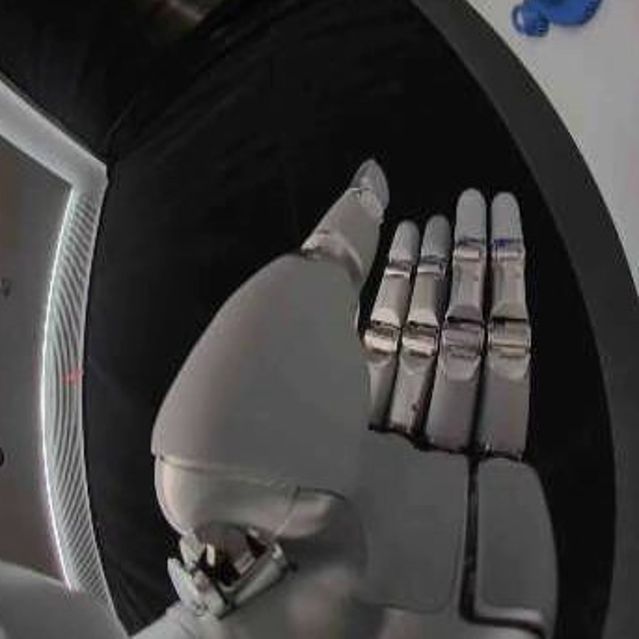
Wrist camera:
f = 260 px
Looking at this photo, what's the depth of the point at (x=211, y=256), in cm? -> 85.2cm from the camera.
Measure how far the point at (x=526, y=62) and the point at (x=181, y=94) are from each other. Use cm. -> Looks like 150.5cm.
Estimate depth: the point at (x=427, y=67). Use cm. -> It's 61.6cm away.
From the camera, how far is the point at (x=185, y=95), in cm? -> 100.0cm.
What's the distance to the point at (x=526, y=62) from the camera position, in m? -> I'd estimate 0.102m.
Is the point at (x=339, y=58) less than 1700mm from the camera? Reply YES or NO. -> YES
